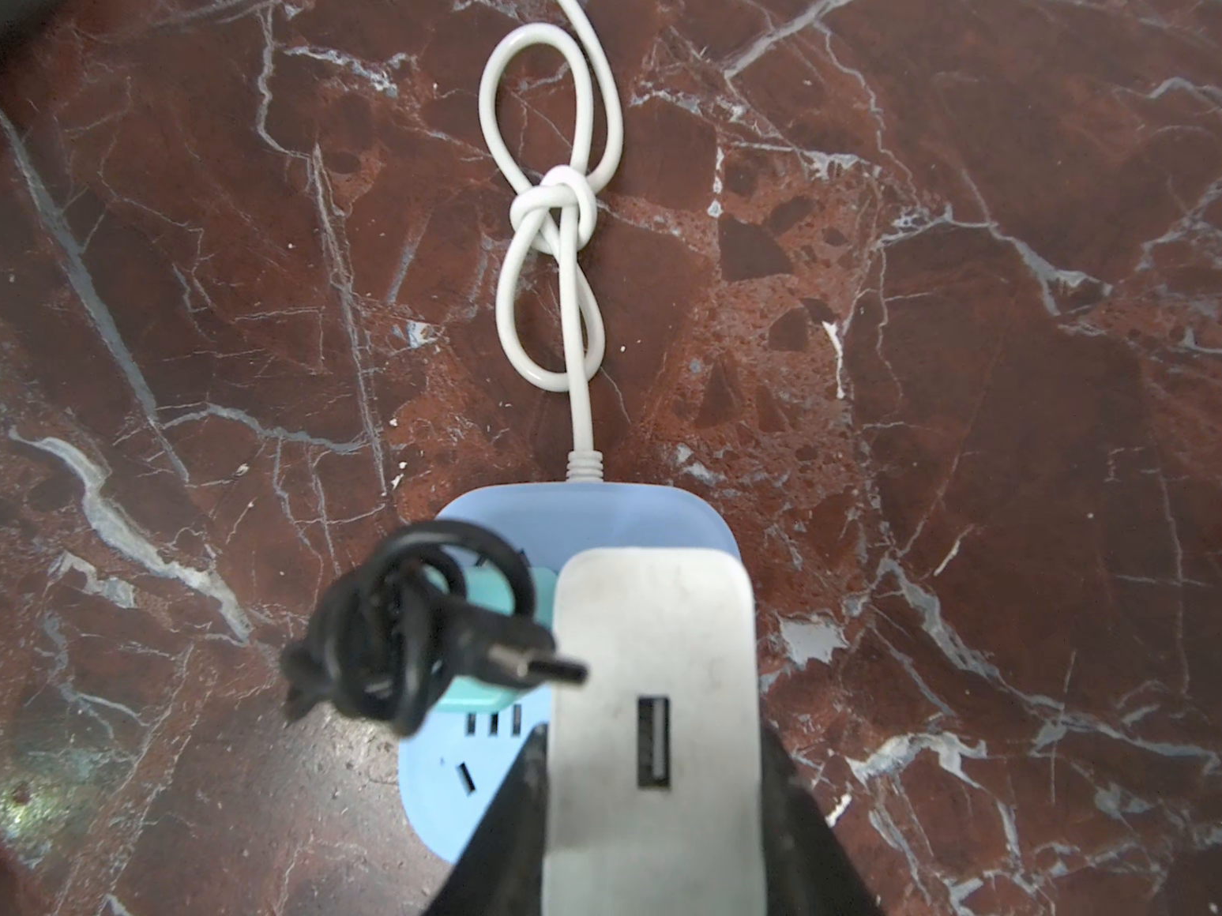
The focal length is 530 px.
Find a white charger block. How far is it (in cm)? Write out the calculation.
Pixel: (652, 848)
Edge pixels: (550, 732), (759, 732)
Apparent size = 759 - 550 = 209 px
True size ≈ 3.1 cm
Depth = focal length · true size / apparent size = 530 · 3.1 / 209 = 7.9 cm
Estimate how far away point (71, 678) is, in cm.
18.7
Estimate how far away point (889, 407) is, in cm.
18.6
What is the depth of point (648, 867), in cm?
7.6
